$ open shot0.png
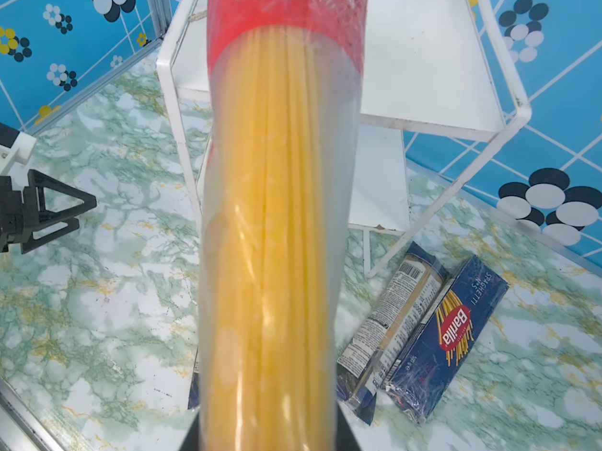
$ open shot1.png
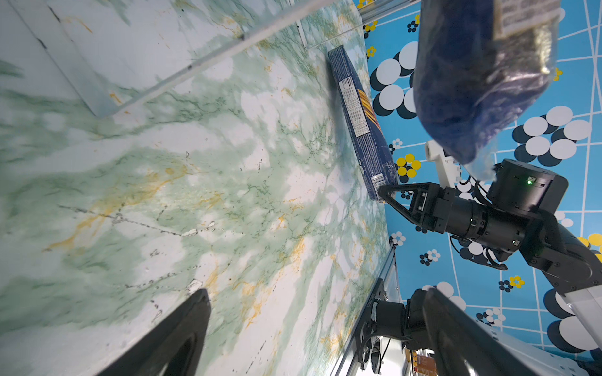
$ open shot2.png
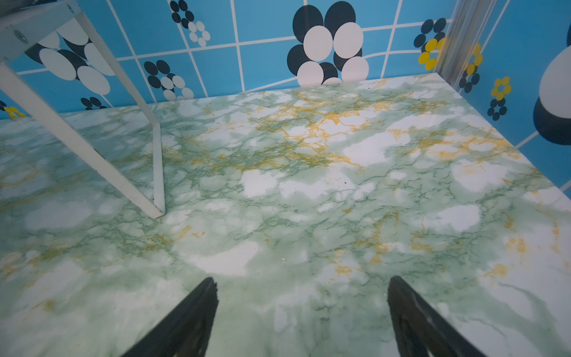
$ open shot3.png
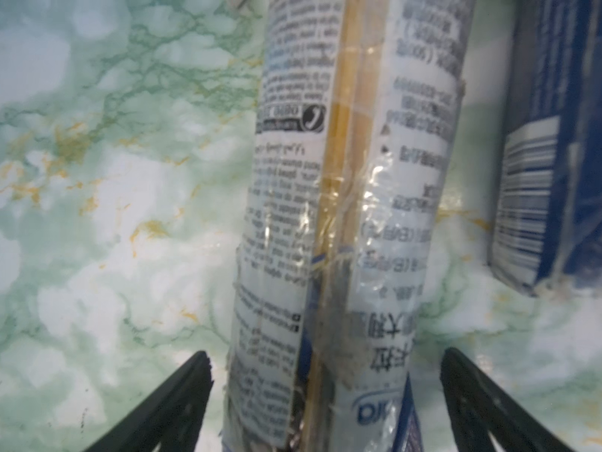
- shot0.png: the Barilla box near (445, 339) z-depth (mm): 507
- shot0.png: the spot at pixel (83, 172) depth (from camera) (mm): 574
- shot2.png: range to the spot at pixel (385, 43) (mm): 373
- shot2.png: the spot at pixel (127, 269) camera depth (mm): 187
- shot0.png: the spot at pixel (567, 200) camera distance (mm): 634
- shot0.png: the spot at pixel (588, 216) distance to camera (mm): 636
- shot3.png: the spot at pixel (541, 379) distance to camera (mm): 84
